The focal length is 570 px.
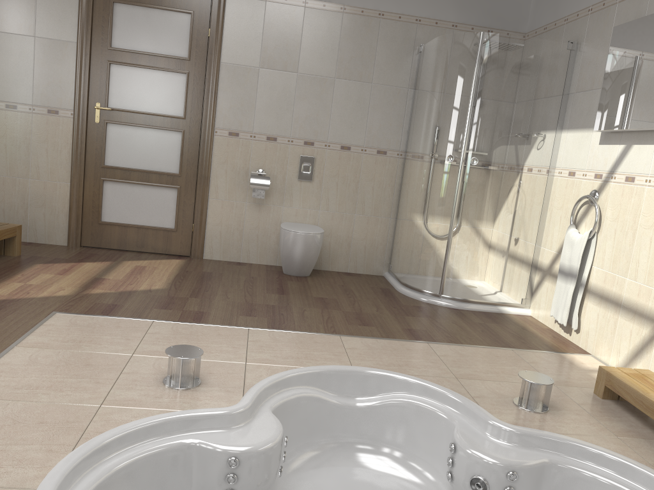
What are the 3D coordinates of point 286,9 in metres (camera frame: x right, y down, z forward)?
(-0.32, -1.83, 4.40)

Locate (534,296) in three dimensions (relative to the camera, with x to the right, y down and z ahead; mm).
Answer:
(1491, 369, 4063)

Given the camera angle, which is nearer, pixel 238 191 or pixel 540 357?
pixel 540 357

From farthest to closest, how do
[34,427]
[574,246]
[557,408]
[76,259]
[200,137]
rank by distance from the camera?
[200,137]
[76,259]
[574,246]
[557,408]
[34,427]

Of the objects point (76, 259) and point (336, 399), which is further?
point (76, 259)

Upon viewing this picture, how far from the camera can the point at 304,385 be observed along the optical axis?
8.27ft

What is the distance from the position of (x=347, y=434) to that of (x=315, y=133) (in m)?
2.68

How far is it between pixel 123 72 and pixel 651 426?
163 inches

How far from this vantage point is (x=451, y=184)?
399cm

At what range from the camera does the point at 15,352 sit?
2381 mm

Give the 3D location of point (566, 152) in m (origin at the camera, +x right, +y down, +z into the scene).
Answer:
(1.62, -0.62, 3.83)

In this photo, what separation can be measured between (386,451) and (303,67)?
3.06 m

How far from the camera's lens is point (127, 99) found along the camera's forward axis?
442 centimetres

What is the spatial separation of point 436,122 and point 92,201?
9.00 ft

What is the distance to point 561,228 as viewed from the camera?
380 centimetres

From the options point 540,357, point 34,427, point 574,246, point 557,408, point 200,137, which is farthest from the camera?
point 200,137

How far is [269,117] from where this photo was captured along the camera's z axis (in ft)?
14.9

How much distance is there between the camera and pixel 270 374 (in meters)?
2.47

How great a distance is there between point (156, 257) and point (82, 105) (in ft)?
4.24

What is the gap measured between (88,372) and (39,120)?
2831 mm

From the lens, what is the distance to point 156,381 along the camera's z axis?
7.45 feet

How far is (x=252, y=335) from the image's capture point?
2.95 meters

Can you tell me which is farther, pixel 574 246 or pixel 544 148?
pixel 544 148
